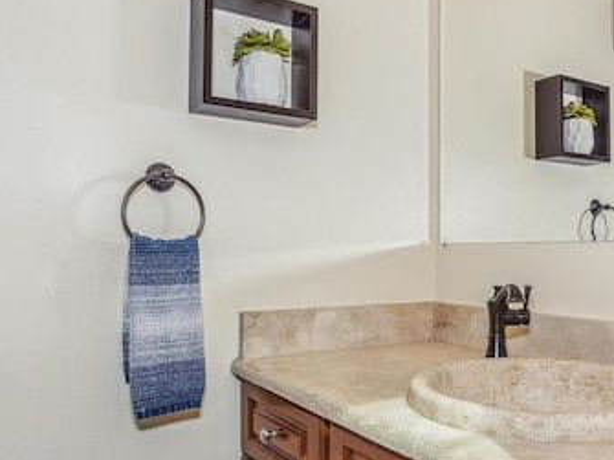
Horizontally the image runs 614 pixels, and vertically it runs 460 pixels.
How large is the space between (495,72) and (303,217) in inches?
25.6

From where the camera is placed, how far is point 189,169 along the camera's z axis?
1461 mm

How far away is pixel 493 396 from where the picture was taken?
119cm

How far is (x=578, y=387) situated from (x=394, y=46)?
1.07 metres

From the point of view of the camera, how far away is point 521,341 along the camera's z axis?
1416 mm

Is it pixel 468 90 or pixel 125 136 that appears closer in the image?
pixel 125 136

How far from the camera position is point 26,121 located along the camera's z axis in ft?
4.38

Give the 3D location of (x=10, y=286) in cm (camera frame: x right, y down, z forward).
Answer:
(-56, 12, 130)

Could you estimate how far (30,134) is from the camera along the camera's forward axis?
133 cm

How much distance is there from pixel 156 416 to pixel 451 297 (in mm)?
831

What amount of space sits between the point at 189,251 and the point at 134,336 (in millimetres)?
208

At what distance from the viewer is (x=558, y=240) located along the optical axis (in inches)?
54.0

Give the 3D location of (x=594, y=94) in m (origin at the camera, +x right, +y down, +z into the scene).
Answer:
(0.66, -0.31, 1.36)

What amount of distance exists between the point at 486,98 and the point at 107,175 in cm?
97

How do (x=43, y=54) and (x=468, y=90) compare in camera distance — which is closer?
(x=43, y=54)

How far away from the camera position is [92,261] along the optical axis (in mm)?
1362

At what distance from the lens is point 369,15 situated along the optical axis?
1.72 metres

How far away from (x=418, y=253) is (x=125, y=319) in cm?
81

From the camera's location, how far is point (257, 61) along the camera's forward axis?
143 cm

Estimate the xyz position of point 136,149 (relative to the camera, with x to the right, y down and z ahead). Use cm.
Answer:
(-35, -17, 142)

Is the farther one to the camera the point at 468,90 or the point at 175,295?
the point at 468,90
